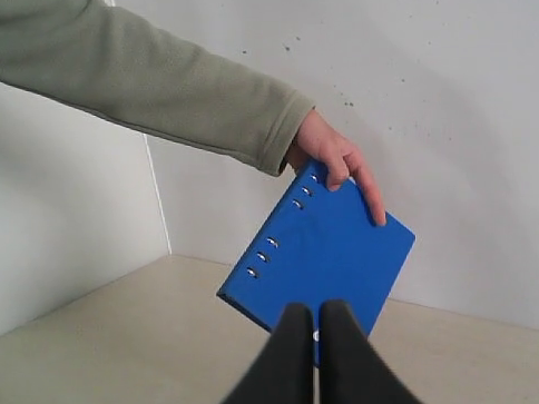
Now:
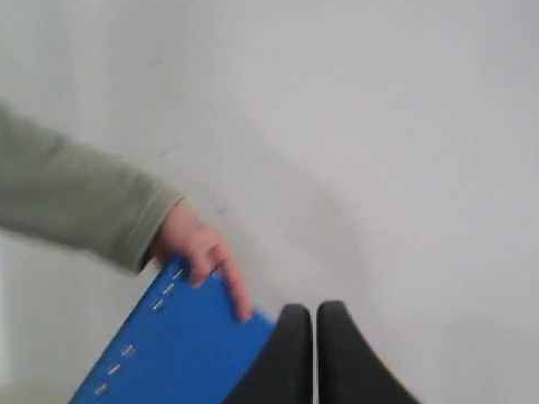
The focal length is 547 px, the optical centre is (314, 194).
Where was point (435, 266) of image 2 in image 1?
out of view
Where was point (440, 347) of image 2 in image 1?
out of view
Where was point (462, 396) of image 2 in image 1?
out of view
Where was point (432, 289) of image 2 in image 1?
out of view
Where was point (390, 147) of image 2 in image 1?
out of view
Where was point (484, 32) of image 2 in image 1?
out of view
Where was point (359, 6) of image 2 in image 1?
out of view
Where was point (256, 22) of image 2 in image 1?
out of view
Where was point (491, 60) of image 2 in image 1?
out of view
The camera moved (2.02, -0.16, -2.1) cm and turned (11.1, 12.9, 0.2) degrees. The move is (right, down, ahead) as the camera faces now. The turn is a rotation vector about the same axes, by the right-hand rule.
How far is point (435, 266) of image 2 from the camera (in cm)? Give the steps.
Match in image 1: out of view, so can't triangulate
Depth by eye: about 70.3 cm
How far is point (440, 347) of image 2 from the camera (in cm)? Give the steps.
Match in image 1: out of view, so can't triangulate
Depth by eye: about 71.4 cm
